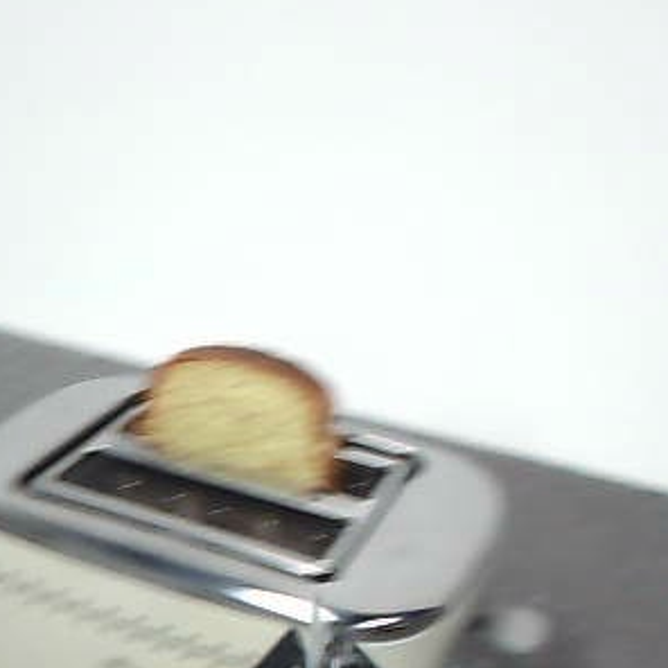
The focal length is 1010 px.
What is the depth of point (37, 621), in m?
0.457
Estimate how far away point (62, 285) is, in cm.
96.6
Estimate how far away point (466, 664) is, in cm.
64.0
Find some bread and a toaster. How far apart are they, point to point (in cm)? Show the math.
Bread: at (240, 414), depth ≈ 48.7 cm
Toaster: at (125, 578), depth ≈ 42.3 cm
Offset in the image plane ≈ 8.3 cm
Depth offset = 48.7 - 42.3 = 6.4 cm
Distance = √(offset in the image plane² + depth offset²) = √(8.3² + 6.4²) = 10.5 cm
